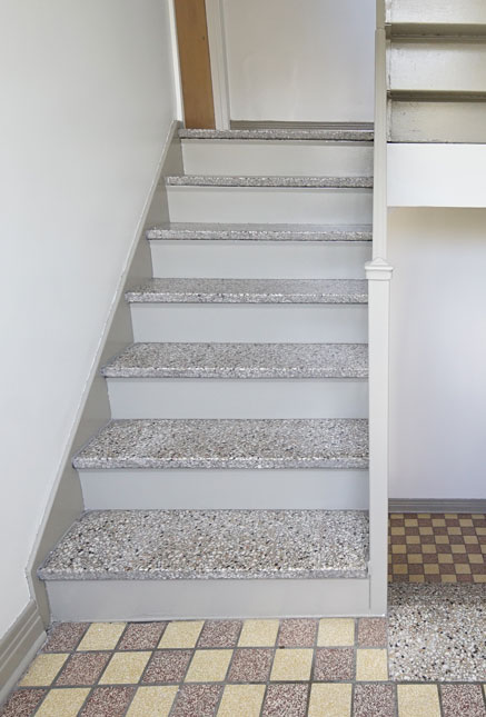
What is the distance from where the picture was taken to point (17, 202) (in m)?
1.53

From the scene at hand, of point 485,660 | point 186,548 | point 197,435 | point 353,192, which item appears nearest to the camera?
point 485,660

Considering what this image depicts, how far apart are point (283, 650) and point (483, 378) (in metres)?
2.87

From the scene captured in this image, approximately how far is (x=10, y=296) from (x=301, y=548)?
3.38 feet

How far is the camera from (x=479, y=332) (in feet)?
12.4

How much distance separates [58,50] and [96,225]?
549 millimetres

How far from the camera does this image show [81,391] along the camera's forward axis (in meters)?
1.93

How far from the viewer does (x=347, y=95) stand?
3914 millimetres

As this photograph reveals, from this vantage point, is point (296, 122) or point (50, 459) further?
point (296, 122)

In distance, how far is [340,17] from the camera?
12.4 ft

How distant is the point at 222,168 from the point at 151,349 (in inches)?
47.3

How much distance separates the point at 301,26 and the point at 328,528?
11.1ft

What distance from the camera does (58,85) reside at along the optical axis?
69.9 inches

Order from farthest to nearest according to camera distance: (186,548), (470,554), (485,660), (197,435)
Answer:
(470,554) > (197,435) > (186,548) > (485,660)

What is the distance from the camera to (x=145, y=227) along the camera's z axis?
251 cm

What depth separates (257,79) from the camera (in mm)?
3895

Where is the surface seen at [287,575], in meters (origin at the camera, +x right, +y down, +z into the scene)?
(0.12, 0.58, 1.56)

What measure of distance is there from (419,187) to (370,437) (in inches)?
47.4

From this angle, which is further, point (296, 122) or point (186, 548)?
point (296, 122)

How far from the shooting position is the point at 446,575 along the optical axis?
11.4ft

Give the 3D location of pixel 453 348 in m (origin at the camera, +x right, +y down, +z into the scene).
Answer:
(1.38, -0.07, 3.84)

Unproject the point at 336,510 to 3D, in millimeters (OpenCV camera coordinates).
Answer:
(289, 472, 1812)

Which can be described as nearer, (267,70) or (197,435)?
(197,435)
